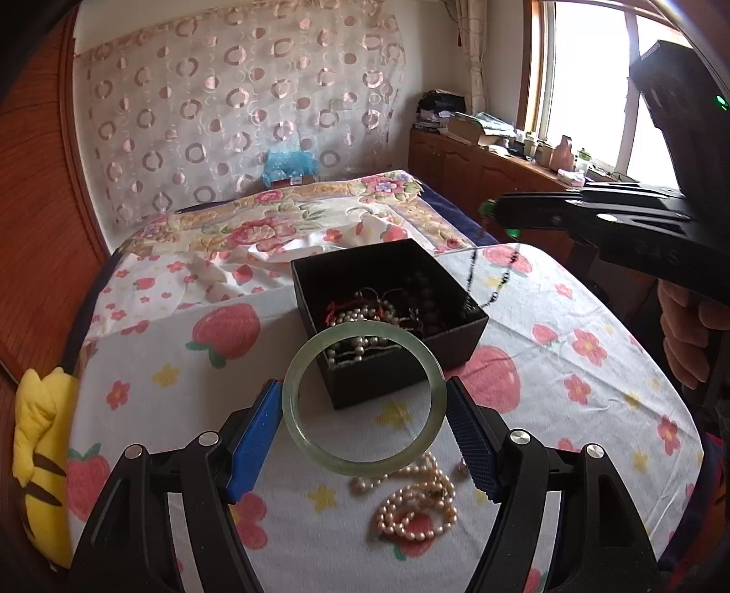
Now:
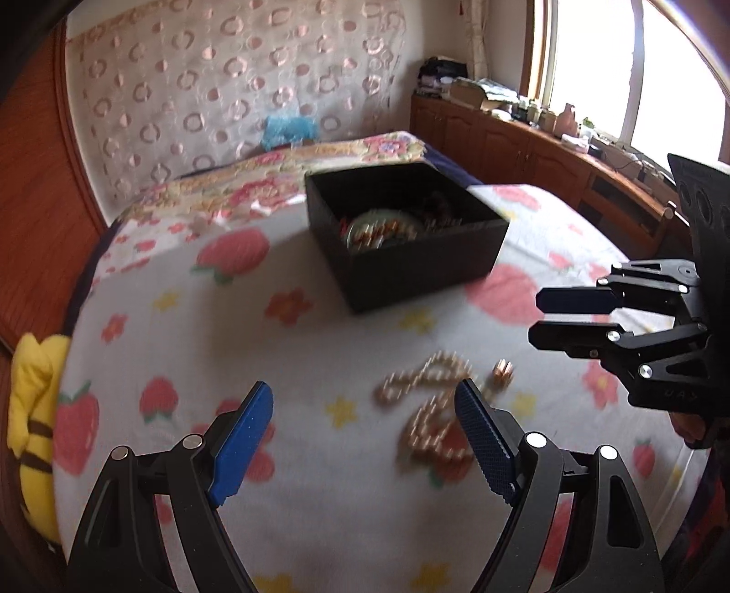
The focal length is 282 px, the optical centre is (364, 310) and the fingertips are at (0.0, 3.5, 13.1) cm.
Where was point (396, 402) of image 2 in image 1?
[369, 491]
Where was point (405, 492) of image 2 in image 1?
[375, 563]
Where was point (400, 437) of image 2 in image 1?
[371, 519]
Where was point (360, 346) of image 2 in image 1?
[340, 440]
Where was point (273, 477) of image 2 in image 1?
[266, 546]
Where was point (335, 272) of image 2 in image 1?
[320, 364]
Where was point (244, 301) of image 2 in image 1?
[237, 386]
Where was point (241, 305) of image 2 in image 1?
[234, 391]
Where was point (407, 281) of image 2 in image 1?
[385, 382]
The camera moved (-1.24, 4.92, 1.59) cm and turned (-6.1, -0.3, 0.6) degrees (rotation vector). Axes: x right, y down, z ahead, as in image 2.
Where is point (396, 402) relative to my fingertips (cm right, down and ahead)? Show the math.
Same point in image 1: (369, 491)
Lens distortion: too large to triangulate
Depth by eye: about 15.3 cm
Right of the camera: about 1.8 cm
Down from the camera: about 5.2 cm
Offset = (right, down, depth) - fingertips = (1.8, 5.2, 15.3) - (0.0, 3.5, 13.1) = (1.8, 1.7, 2.2) cm
Between the fingers? no
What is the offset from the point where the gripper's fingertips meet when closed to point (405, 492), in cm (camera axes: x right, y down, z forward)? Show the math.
Same point in image 1: (375, 563)
Lens distortion: too large to triangulate
Depth by eye: about 11.9 cm
Right of the camera: about 2.1 cm
Down from the camera: about 9.2 cm
Offset = (right, down, depth) - fingertips = (2.1, 9.2, 11.9) - (0.0, 3.5, 13.1) = (2.1, 5.7, -1.2) cm
Between the fingers? no
